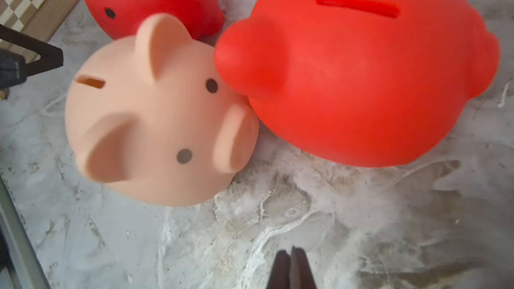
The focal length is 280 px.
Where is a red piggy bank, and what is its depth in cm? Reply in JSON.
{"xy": [361, 55], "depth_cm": 10.1}
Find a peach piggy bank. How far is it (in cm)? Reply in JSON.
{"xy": [161, 130], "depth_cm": 13.6}
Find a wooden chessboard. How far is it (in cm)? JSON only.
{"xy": [34, 6], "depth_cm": 36.3}
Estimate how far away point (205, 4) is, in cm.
22.7
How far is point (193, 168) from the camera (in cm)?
14.8
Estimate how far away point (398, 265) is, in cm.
15.9
